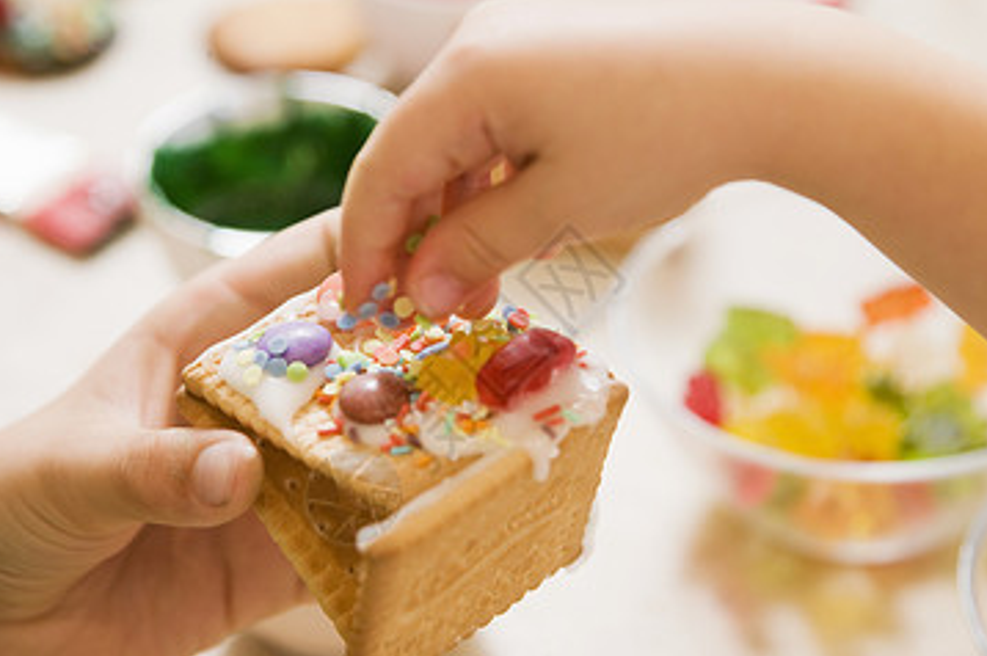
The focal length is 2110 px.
Measured point to point, the point at <224, 119> and the decorated cookie at <412, 464> are 8.4in apart.
Between the red candy at <522, 365> and the bowl of colorful candy at <822, 378>, the one lying at greater depth is the bowl of colorful candy.
The picture puts the decorated cookie at <412, 464> at a depth of 17.2in.
Taking depth into account, the bowl of colorful candy at <822, 378> and the red candy at <522, 365> are 6.6in apart.
The straight-line distance between the point at <894, 527> and the point at <916, 257> is 5.0in.
Measured from the camera, the point at <916, 257> is 17.8in away.
In terms of distance to the camera, between the point at <894, 527> and the point at <577, 180> the larger belongs to the point at <894, 527>.
The point at <224, 119> lies at roughly 24.3in from the camera.
